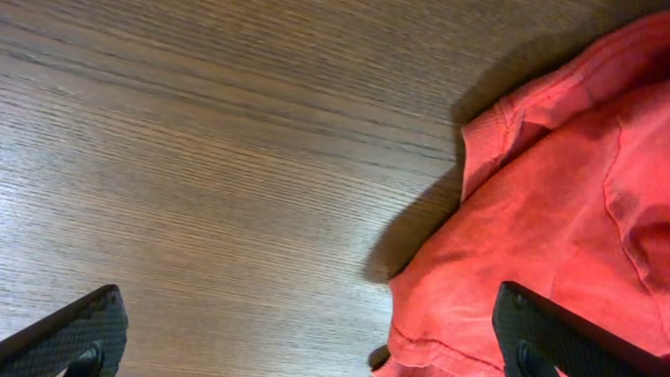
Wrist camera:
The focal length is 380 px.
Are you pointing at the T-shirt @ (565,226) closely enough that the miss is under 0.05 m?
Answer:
no
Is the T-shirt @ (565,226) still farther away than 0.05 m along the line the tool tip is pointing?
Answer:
yes
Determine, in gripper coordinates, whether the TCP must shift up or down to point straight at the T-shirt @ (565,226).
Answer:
down
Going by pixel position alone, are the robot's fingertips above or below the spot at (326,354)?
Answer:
above
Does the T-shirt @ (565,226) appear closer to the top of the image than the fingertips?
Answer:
yes
